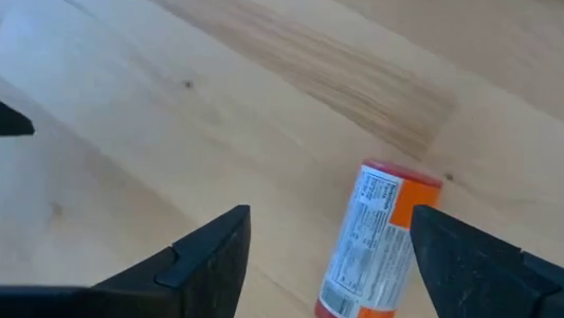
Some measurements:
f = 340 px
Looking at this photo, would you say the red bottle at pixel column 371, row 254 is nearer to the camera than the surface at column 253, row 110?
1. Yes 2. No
1.

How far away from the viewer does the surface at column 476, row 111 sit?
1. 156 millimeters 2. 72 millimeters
1.

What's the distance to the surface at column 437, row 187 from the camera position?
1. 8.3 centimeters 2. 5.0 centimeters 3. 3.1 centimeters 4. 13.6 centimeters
4.

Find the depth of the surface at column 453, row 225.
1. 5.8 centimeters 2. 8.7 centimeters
2.

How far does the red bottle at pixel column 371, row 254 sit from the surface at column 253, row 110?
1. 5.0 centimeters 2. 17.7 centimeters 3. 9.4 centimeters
3.

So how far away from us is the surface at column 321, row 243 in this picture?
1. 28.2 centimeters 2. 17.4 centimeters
2.

